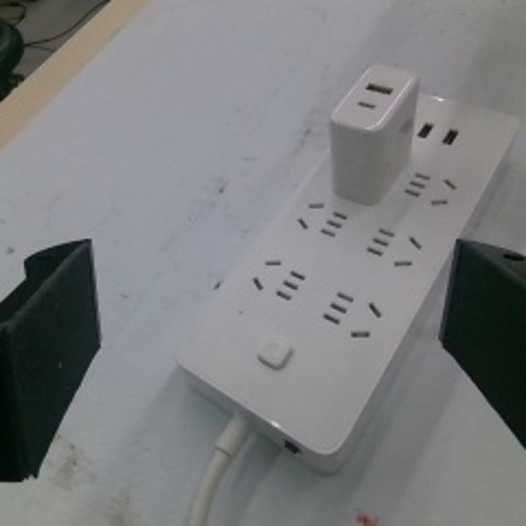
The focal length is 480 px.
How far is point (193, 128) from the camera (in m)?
0.359
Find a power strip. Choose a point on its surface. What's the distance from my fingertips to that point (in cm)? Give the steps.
Where the fingertips would meet: pixel (268, 294), depth ≈ 11.4 cm
Power strip: pixel (301, 338), depth ≈ 20.9 cm
Ahead = object depth - fingertip depth = 20.9 - 11.4 = 9.5 cm
Right of the fingertips ≈ 2.2 cm
Down from the fingertips ≈ 2.6 cm
Straight-line distance = sqrt(ahead^2 + right^2 + down^2) = sqrt(9.5^2 + 2.2^2 + 2.6^2) = 10.1 cm
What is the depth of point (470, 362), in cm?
9.7
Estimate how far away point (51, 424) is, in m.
0.084
